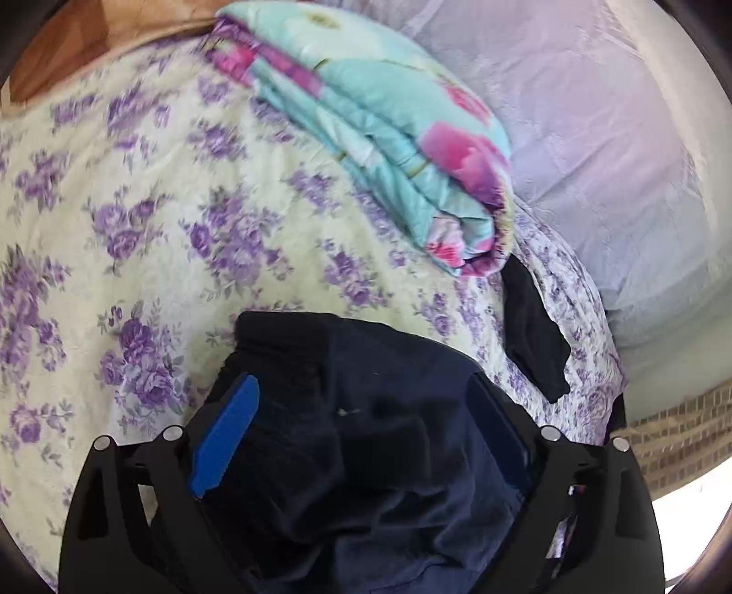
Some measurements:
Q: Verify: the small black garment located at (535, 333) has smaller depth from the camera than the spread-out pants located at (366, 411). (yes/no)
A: no
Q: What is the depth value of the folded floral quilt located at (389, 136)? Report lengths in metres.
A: 0.233 m
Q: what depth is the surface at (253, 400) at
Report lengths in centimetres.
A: 10.4 cm
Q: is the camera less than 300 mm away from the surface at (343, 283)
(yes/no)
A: yes
